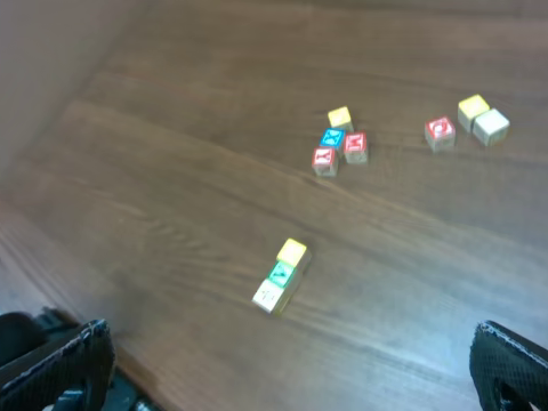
Input: Please estimate how far the surface at (162, 246) lies from the surface at (104, 74). In cm, please. No need to be exact.
Output: approx 57 centimeters
Input: What's the range from the camera to the surface at (162, 246) in cm? No need to be exact.
Output: 60 centimeters, roughly.
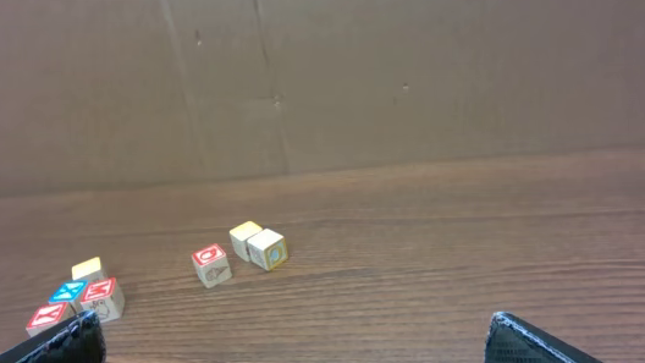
Input: Please estimate how far the surface at (459, 352) lies from the surface at (422, 104). In cm, please. No need to be exact.
Output: approx 37 centimeters
Input: What's the range from the camera to the surface at (422, 104) in cm? No need to be exact.
Output: 59 centimeters, roughly.
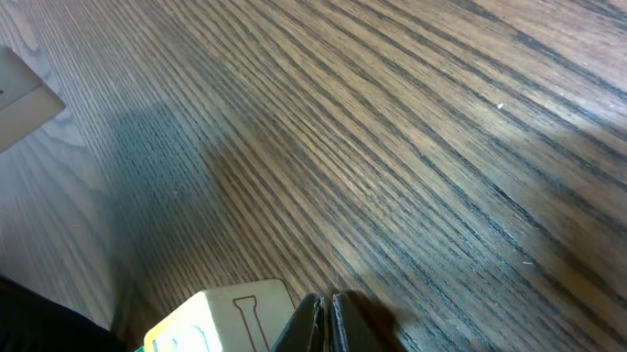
Input: Please estimate how far the surface at (187, 283) lies from the surface at (526, 119). In cm, please. No need to be exact.
Output: approx 13 centimeters
Input: What's the range from the camera to the surface at (514, 37) in cm? No need to be exact.
Output: 8 centimeters, roughly.
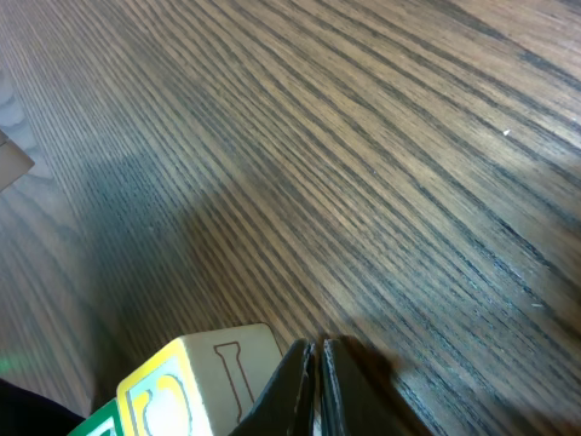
Input: Please estimate how far the surface at (490, 391) lies from the surface at (475, 191). In cm, please. No need to be exact.
Output: approx 4 centimeters
Input: What's the range from the camera to the surface at (316, 82) in cm? No need to be exact.
Output: 11 centimeters, roughly.
